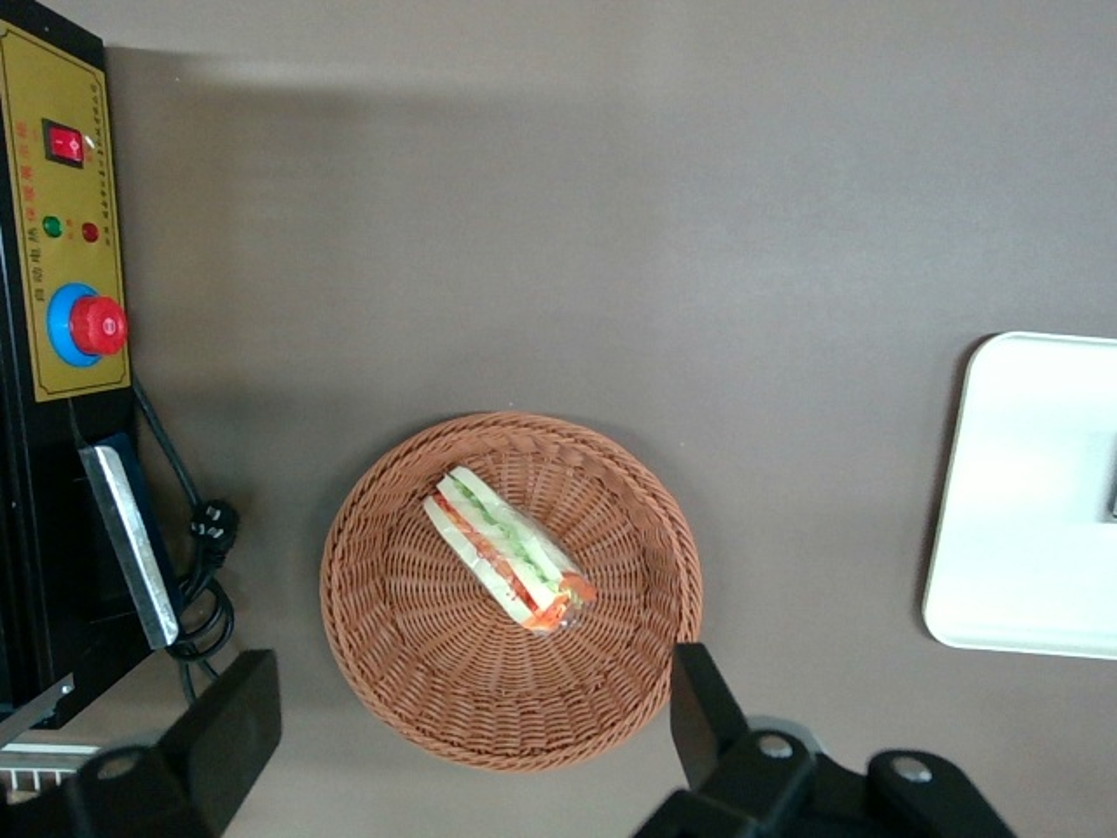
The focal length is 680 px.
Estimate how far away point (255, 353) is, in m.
0.546
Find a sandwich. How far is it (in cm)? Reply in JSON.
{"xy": [510, 547], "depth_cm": 47.3}
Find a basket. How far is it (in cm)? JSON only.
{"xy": [421, 699], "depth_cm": 56.1}
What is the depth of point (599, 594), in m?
0.565
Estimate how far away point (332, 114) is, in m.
0.514
